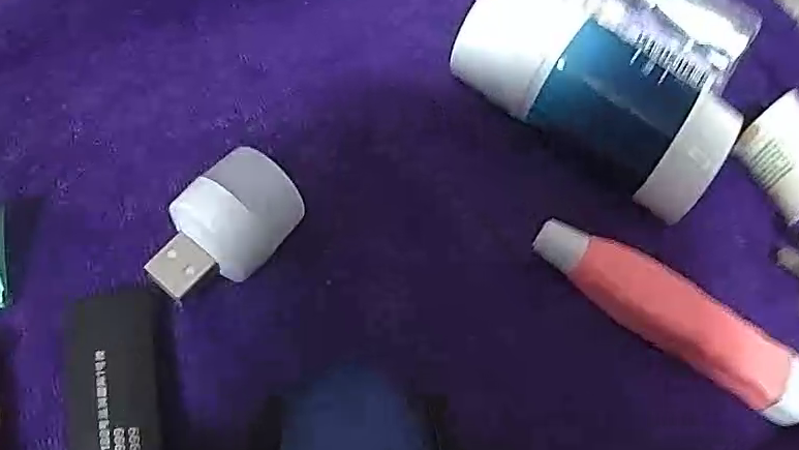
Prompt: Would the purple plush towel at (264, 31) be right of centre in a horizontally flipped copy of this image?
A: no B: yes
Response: B

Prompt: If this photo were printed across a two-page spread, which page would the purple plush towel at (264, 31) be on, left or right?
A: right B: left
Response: B

